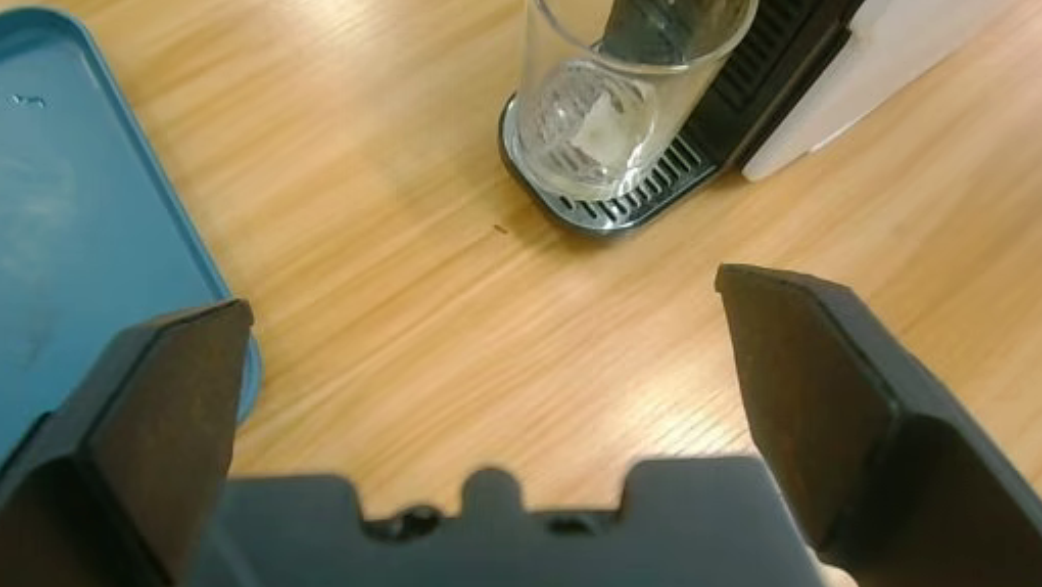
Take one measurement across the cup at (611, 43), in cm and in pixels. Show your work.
True size: about 6.3 cm
Opposite edges: (526, 34), (725, 56)
Size in the image = sqrt((725 - 526)^2 + (56 - 34)^2) = 200 px
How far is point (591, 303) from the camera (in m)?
0.277
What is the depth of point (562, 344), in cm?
27.0
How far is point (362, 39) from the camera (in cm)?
30.7
